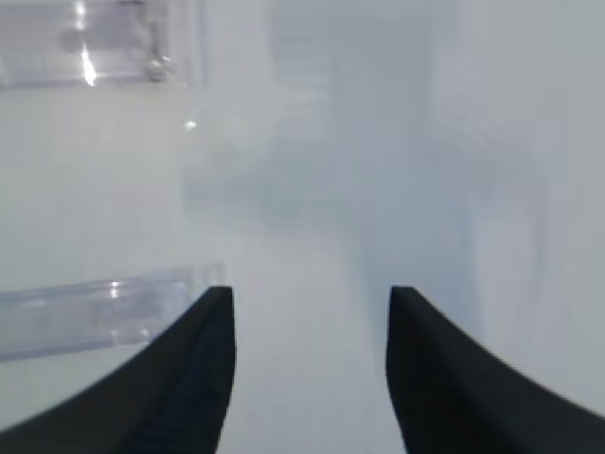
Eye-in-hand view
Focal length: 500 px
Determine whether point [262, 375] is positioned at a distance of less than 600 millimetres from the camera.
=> yep
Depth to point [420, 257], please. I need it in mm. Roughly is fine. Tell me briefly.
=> The depth is 258 millimetres.
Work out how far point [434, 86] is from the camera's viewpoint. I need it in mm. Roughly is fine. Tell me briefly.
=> That's 233 millimetres.
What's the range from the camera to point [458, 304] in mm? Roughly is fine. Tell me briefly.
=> I'd say 269 millimetres.
